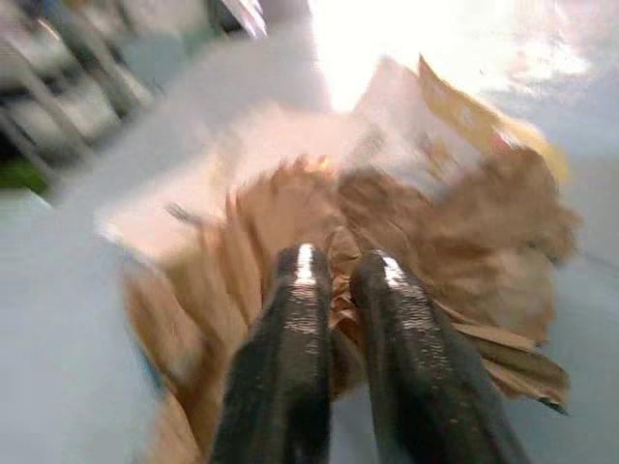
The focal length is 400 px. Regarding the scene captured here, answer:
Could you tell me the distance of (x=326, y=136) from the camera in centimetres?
25.2

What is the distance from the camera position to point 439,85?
0.618 ft

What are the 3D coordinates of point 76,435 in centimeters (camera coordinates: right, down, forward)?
(-9.0, 7.8, 15.1)

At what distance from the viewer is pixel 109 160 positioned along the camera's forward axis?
0.38 m

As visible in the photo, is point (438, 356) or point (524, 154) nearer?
point (438, 356)

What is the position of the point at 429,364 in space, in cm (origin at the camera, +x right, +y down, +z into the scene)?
(1.8, 2.1, 6.0)

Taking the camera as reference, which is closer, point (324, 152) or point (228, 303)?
point (228, 303)

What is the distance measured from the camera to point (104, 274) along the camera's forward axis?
0.752 feet

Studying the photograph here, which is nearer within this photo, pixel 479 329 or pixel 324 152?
pixel 479 329

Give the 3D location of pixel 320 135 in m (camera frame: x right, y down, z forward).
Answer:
(0.006, -0.062, 0.256)

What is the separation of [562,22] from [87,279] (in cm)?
44.7

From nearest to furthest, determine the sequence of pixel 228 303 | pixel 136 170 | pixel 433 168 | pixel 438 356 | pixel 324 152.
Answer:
1. pixel 438 356
2. pixel 228 303
3. pixel 433 168
4. pixel 324 152
5. pixel 136 170

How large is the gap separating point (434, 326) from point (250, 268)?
3.27 inches

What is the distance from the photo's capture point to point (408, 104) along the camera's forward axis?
0.21 metres

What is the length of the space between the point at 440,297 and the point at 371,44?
1.362 feet

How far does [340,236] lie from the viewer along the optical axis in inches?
5.24

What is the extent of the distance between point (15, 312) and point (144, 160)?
170 mm

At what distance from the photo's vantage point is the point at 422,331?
6.5 cm

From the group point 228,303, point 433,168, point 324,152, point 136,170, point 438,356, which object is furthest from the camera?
point 136,170

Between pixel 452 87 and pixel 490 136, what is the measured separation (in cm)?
3.7

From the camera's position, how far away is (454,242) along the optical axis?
133 mm

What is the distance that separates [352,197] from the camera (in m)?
0.17

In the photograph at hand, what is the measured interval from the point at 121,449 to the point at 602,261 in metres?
0.19
